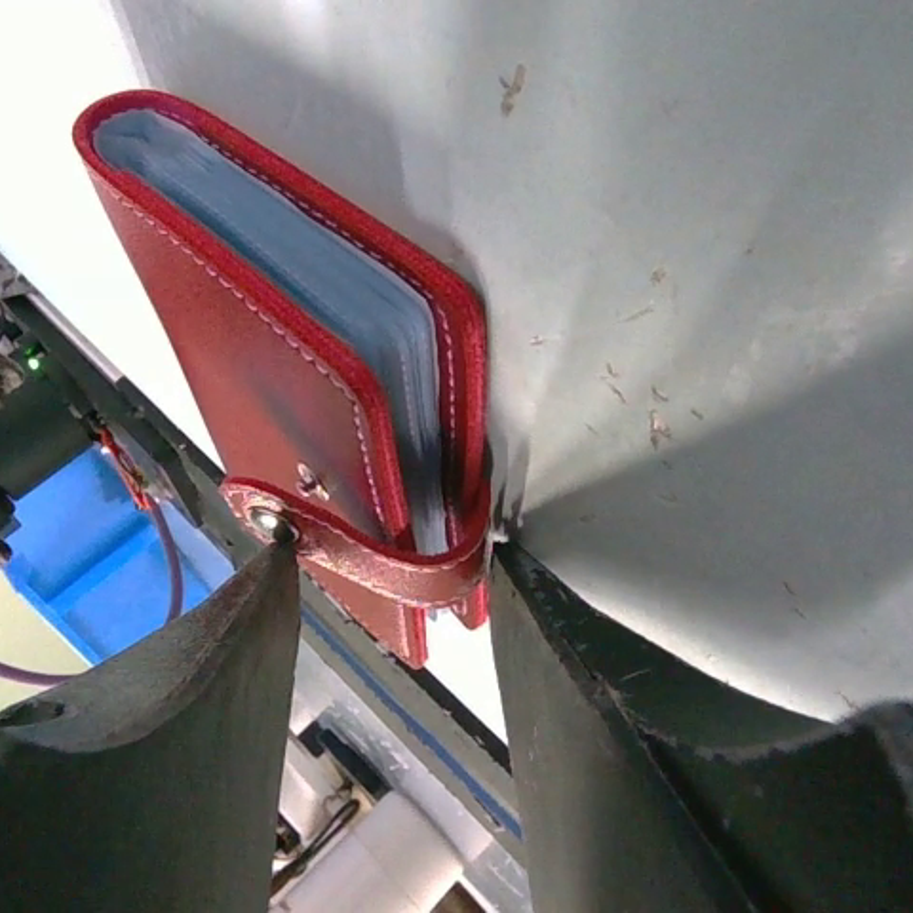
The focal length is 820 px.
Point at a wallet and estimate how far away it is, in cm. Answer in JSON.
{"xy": [328, 328], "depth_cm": 10.4}
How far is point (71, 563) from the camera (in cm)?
63.9
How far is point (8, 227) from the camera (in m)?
0.33
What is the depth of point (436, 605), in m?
0.14
